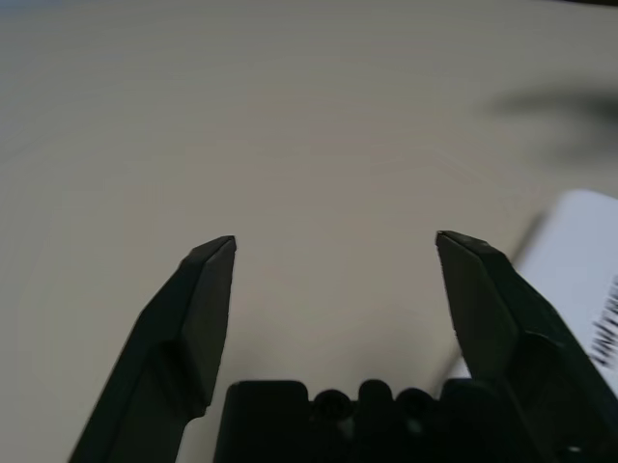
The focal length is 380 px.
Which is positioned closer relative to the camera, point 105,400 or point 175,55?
point 105,400

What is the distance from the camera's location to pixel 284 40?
47.9 cm

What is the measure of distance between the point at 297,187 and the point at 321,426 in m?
0.224

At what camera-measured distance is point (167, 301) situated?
0.280 ft

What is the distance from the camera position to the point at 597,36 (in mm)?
428

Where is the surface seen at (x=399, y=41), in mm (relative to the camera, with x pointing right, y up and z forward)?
(110, 225, 453)

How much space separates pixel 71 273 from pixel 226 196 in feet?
0.357

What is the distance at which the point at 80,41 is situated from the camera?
51.8cm

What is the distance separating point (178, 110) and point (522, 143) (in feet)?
1.012

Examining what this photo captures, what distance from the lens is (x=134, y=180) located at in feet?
0.968

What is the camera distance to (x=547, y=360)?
74 mm

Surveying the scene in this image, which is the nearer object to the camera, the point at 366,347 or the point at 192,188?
the point at 366,347

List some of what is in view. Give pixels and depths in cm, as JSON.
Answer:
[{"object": "case", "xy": [579, 260], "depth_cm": 21.6}]

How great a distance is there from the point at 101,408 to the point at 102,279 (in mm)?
188

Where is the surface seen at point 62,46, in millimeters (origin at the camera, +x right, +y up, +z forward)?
(-328, 247, 511)

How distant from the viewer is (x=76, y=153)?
32.6 cm

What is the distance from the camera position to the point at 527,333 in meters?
0.075

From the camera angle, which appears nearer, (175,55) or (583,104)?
(583,104)
